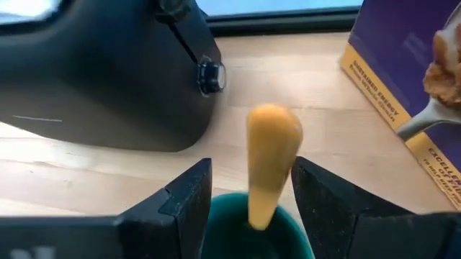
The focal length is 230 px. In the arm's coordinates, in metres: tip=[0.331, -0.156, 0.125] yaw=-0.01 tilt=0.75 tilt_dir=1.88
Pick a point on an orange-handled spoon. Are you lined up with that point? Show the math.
Orange-handled spoon: pixel (270, 162)
Going straight down, the gripper lands at: (252, 168)
Gap right in the image: about 0.010 m
Gap up in the image: about 0.000 m
Image right, in the arm's axes = (cos(yaw), sin(yaw)) = (cos(-0.01), sin(-0.01)) = (1.000, -0.010)
Image up, in the arm's axes = (-sin(yaw), cos(yaw)) = (0.010, 1.000)
Move = gap right * image right + gap up * image up = 0.010 * (1.000, -0.010) + 0.000 * (0.010, 1.000) = (0.010, 0.000) m
Target = tip + move = (0.331, -0.156) + (0.010, 0.000) = (0.341, -0.156) m
Distance to move = sqrt(0.010^2 + 0.000^2) = 0.010 m
Lined up (within 0.02 m)? 0.010 < 0.02, so yes
